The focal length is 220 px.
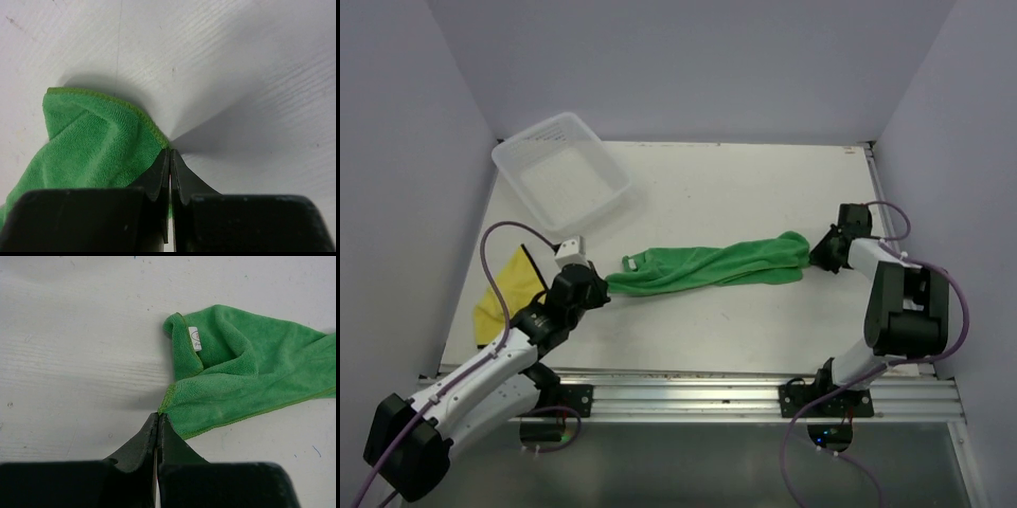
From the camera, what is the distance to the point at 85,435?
208mm

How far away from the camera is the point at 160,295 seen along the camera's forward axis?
25.0 cm

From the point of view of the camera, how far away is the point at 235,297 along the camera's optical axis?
287mm

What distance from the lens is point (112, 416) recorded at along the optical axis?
0.718ft

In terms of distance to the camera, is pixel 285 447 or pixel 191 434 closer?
pixel 191 434

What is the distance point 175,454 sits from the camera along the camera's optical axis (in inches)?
3.20

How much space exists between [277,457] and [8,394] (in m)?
0.32

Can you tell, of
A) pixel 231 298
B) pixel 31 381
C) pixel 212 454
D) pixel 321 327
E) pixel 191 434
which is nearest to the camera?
pixel 31 381

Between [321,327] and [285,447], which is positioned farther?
[321,327]

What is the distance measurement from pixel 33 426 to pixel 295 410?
32.5cm

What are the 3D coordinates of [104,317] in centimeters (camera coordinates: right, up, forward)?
(-6.6, 6.8, 22.6)

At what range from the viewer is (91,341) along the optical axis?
0.22 metres

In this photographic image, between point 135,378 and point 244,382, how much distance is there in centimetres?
12.0

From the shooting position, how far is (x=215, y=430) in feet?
0.84

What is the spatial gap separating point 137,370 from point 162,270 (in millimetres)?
125

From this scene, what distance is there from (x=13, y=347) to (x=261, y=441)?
296mm

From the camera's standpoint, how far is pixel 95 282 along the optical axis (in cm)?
22.6

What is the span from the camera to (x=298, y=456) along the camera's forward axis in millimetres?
298

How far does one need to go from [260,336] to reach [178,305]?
12.0cm

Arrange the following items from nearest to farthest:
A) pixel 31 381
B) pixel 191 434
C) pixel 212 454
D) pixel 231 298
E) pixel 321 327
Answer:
pixel 31 381 < pixel 191 434 < pixel 212 454 < pixel 231 298 < pixel 321 327

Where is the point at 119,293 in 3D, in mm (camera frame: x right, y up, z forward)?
(-53, 96, 234)

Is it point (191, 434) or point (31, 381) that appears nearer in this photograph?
point (31, 381)

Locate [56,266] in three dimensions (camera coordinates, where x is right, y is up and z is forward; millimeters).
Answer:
(-112, 115, 215)
